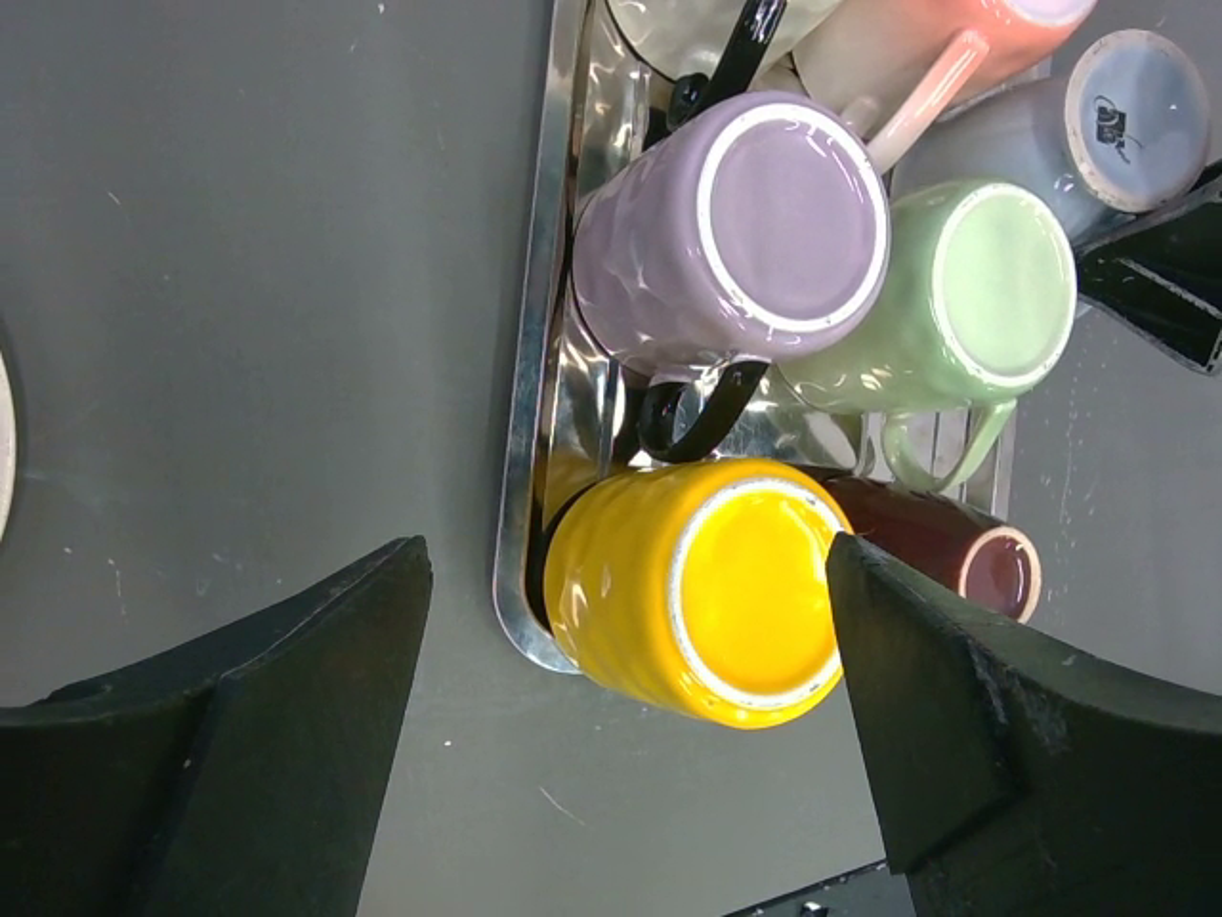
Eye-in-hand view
### If the image is split into two equal columns numbered 0 and 1 from the right, which holds the dark mug at (965, 549), column 1 or column 0?
column 0

### If the green mug at (969, 323) were moved slightly rightward in the frame, would it get farther from the lilac mug at (732, 253) in the image?
yes

### If a vertical line is drawn on the image halfway between the green mug at (969, 323) and the yellow mug at (684, 574), is the green mug at (969, 323) to its right or left?
right

### From the camera, which is not to the right of the other, the yellow mug at (684, 574) or the dark mug at (965, 549)?
the yellow mug

